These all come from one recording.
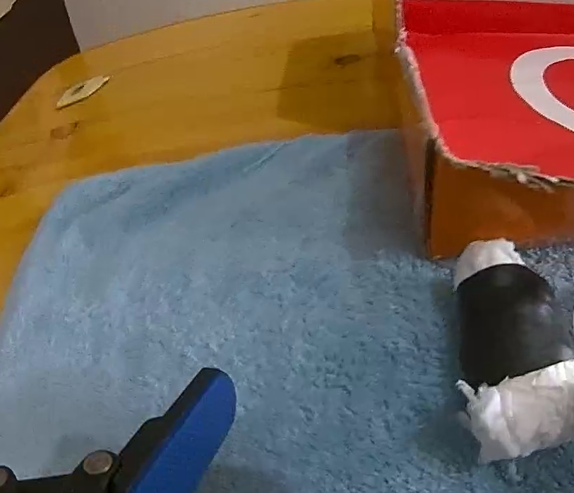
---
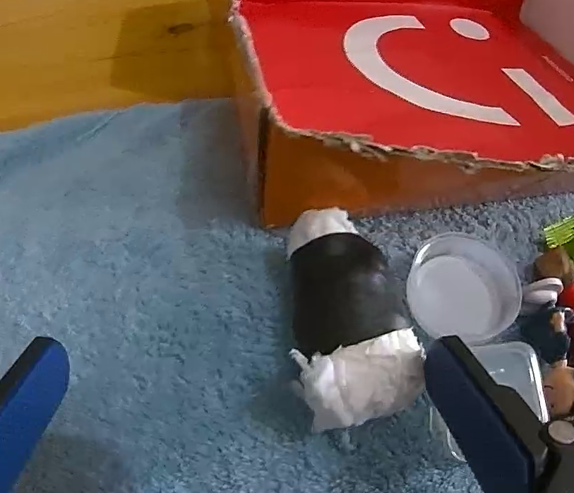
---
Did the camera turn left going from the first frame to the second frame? no
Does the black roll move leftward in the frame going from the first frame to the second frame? yes
